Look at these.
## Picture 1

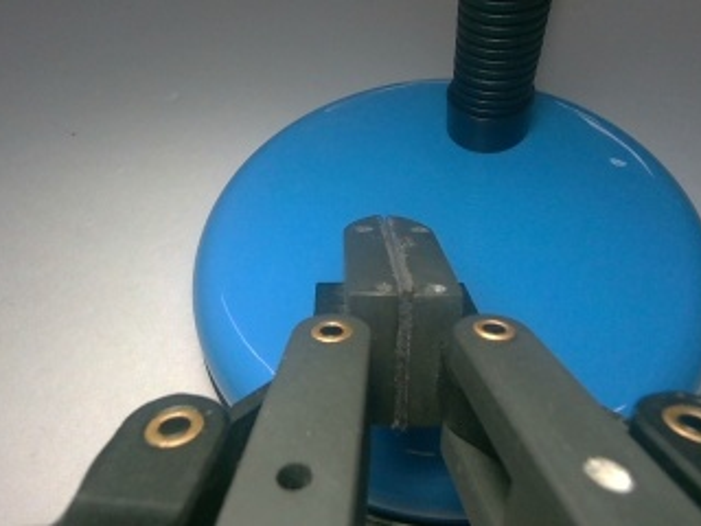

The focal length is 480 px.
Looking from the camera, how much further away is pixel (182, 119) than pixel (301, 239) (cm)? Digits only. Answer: 7.8
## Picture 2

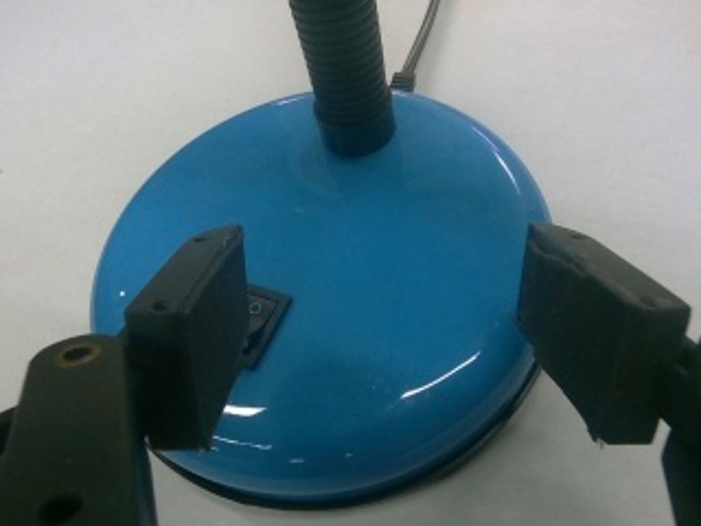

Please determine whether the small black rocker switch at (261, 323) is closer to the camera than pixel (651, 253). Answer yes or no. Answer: yes
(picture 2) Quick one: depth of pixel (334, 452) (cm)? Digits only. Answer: 10.4
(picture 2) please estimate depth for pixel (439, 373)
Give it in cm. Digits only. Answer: 10.8
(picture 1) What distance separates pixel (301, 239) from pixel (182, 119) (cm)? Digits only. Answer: 11.2
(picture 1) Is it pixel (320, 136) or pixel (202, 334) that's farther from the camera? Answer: pixel (320, 136)
